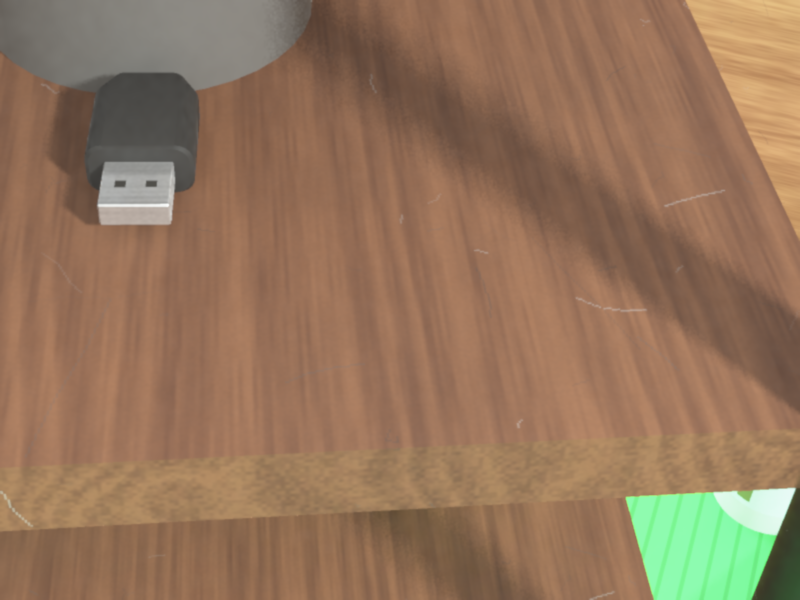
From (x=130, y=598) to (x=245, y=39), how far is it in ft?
0.482

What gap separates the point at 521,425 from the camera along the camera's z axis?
202 millimetres

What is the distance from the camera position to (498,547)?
1.131 feet

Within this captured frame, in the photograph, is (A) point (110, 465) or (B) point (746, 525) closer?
(A) point (110, 465)

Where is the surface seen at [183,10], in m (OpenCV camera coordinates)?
(-0.040, -0.054, 0.248)

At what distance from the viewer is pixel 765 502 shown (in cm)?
67.8

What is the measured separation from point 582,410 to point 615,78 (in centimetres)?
9.2

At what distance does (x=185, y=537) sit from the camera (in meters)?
0.343

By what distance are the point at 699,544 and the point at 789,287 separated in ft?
1.592

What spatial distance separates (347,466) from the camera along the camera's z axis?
7.87 inches

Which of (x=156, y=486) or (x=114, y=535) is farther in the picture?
(x=114, y=535)

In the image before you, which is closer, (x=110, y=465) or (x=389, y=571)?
(x=110, y=465)

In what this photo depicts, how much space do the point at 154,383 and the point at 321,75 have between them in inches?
3.44

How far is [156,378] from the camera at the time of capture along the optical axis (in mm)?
206

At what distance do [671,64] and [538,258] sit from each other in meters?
0.069

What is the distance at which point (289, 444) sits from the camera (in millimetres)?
198

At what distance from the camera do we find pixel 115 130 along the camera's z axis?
234 mm

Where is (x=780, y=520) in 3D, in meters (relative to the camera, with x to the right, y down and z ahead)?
(0.196, 0.113, 0.685)

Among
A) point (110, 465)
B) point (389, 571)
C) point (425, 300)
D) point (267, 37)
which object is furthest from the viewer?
point (389, 571)

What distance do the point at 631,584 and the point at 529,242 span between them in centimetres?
13.8

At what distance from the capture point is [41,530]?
342mm

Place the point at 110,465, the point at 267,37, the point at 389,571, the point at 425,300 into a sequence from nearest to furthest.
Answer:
the point at 110,465
the point at 425,300
the point at 267,37
the point at 389,571

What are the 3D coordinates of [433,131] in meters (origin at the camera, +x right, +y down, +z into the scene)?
(0.006, -0.032, 0.255)
